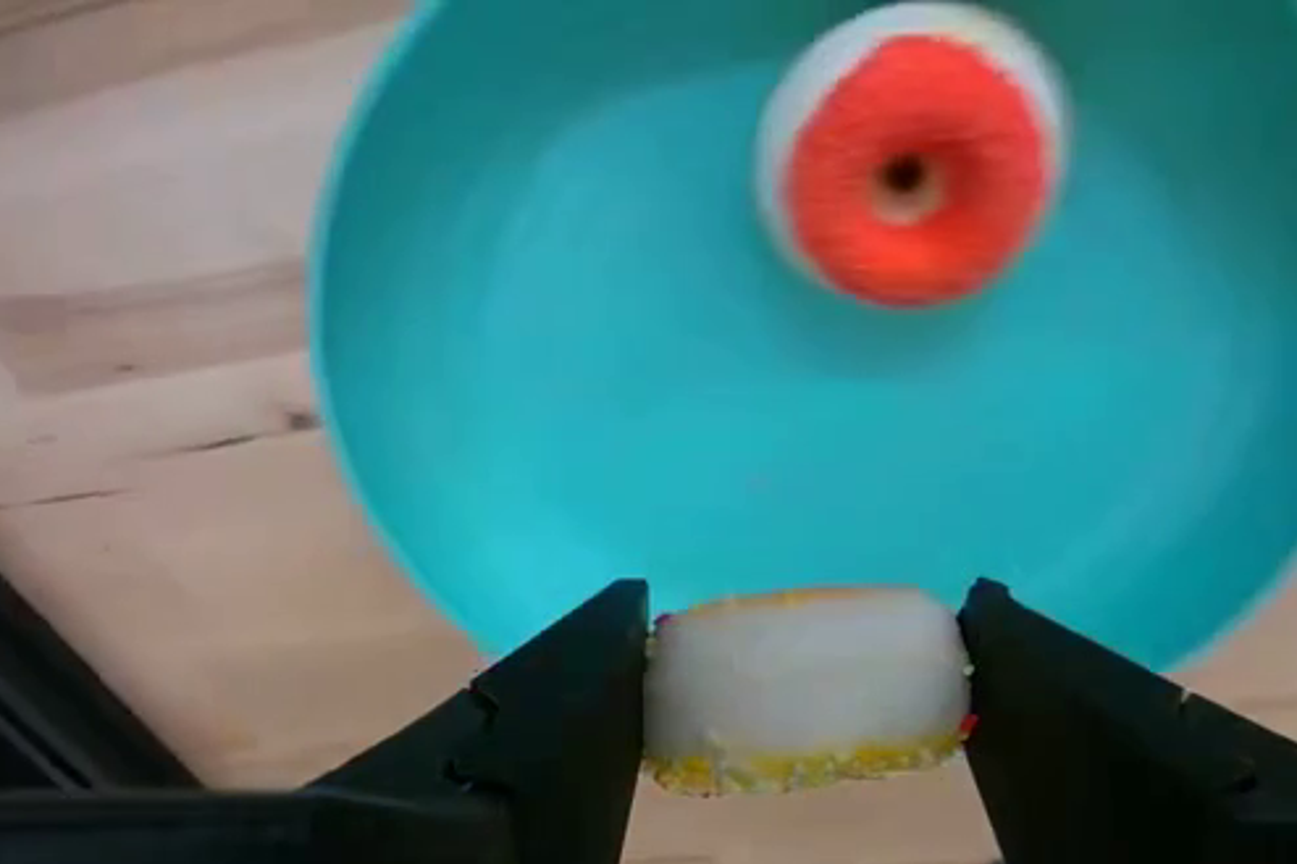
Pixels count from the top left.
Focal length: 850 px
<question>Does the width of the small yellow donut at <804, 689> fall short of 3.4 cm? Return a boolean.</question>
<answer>True</answer>
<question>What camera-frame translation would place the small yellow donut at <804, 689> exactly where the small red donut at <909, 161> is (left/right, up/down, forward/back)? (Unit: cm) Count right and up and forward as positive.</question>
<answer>(2.0, 7.1, 4.4)</answer>
